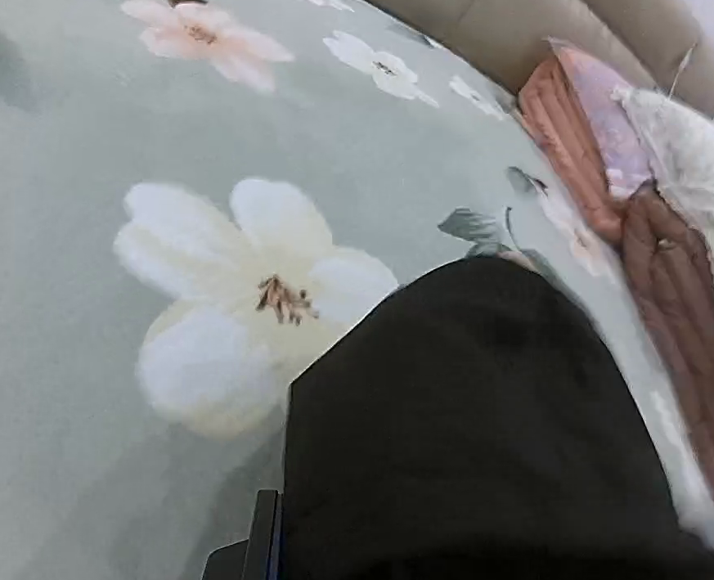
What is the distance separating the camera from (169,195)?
27.3cm

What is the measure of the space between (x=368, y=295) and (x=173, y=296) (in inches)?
5.10

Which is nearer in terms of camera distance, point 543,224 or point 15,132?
point 15,132

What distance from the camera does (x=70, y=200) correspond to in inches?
9.01

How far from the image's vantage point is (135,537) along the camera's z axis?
15.2 centimetres

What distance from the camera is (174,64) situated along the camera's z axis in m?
0.37

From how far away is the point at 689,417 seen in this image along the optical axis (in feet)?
2.04

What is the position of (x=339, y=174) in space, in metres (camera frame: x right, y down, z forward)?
(-0.013, -0.093, 0.397)

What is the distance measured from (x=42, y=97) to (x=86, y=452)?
0.779 feet

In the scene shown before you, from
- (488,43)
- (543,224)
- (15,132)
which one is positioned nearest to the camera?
(15,132)

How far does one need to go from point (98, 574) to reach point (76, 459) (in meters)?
0.04

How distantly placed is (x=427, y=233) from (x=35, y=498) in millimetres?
350

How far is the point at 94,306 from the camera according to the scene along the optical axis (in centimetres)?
20.1

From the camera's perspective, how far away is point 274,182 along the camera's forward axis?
0.34 meters

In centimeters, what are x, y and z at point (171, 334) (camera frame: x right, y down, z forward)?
(-8.4, 1.9, 21.7)

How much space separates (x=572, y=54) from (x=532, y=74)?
0.13 metres

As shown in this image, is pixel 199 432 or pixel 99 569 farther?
pixel 199 432

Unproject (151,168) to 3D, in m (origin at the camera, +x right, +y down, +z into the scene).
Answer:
(-0.120, -0.076, 0.278)

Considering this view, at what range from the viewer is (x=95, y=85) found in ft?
0.98

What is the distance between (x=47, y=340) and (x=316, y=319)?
0.475 ft

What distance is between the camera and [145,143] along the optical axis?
28.9cm

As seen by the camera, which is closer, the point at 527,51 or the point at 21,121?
the point at 21,121

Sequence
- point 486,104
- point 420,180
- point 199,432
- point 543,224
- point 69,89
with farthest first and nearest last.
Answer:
1. point 486,104
2. point 543,224
3. point 420,180
4. point 69,89
5. point 199,432
